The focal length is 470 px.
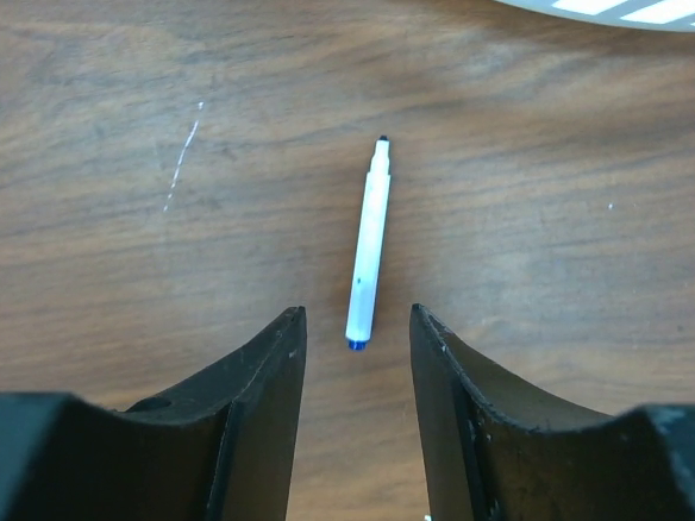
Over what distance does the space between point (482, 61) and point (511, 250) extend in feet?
0.241

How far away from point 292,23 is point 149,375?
15.6cm

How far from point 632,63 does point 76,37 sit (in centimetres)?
20.9

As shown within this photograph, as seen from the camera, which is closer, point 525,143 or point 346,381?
point 525,143

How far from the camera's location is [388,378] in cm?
20.1

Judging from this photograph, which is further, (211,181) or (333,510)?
(333,510)

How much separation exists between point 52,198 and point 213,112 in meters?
0.075

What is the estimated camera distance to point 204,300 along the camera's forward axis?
0.197 metres

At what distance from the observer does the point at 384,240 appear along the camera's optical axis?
189 millimetres

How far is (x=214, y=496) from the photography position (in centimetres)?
6.3

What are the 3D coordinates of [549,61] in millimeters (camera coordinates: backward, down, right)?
(-172, -75, 75)

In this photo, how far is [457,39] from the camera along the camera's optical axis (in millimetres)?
172

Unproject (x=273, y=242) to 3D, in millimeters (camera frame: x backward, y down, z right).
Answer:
(-191, -7, -30)

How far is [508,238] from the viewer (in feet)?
0.612

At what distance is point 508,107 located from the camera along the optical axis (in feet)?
0.577

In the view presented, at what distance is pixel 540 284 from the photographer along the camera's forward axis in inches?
7.48

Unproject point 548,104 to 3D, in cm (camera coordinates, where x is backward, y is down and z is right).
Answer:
(-17.5, -6.0, 7.6)

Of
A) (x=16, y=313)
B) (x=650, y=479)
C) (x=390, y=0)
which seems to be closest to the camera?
(x=650, y=479)

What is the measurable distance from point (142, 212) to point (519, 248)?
153 mm

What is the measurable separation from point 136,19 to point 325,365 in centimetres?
15.4

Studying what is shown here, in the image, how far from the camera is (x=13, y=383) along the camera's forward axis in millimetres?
209

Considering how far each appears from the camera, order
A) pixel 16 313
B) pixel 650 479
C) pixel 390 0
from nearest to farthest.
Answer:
pixel 650 479
pixel 390 0
pixel 16 313

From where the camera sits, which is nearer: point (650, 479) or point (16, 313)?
point (650, 479)
